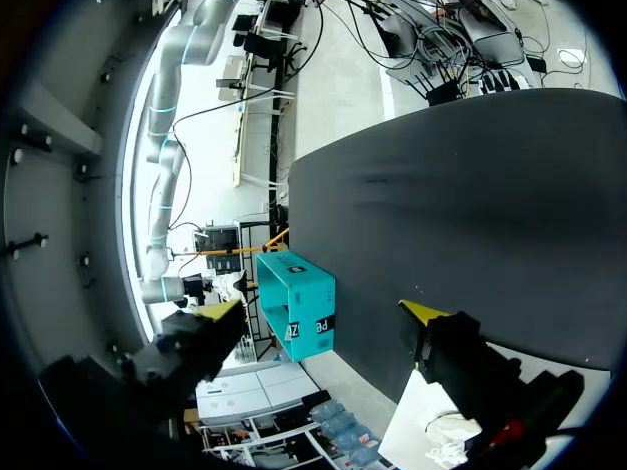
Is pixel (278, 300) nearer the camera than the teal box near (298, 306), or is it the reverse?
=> the teal box near (298, 306)
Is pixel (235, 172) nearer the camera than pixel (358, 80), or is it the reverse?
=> pixel (358, 80)
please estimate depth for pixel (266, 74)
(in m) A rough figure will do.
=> 2.9 m
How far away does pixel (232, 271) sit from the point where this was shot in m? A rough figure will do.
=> 2.9 m
